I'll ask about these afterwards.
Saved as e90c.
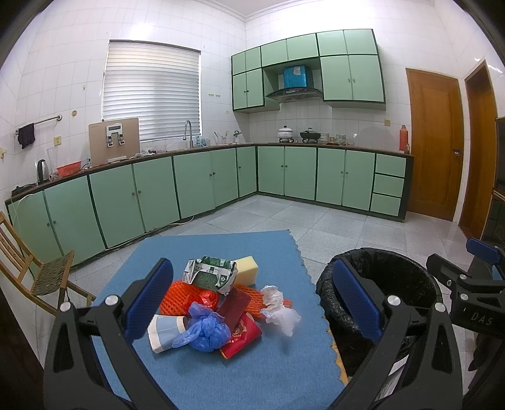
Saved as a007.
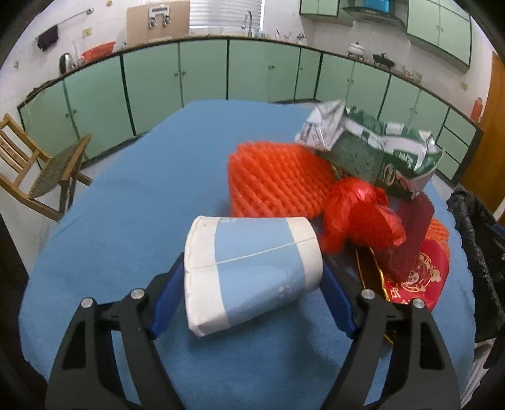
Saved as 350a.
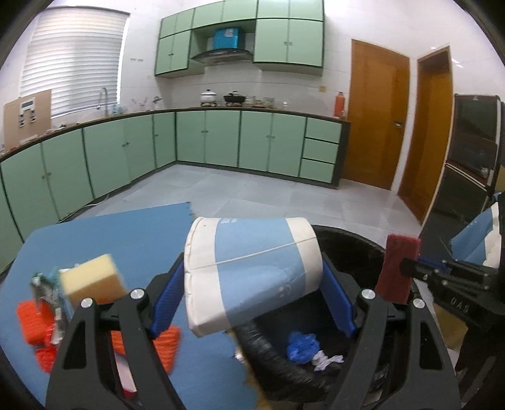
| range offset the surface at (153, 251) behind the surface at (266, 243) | 0.22 m. |
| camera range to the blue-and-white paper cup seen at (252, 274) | 0.10 m. |
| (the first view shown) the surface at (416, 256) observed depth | 1.18 m. |
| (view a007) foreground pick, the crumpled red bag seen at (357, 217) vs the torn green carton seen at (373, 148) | The crumpled red bag. |
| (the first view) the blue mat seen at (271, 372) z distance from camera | 0.23 m. |
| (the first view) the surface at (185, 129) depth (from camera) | 2.21 m. |
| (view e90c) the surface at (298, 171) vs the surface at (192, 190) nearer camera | The surface at (192, 190). |
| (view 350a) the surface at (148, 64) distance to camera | 1.96 m. |
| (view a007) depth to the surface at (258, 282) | 0.09 m. |
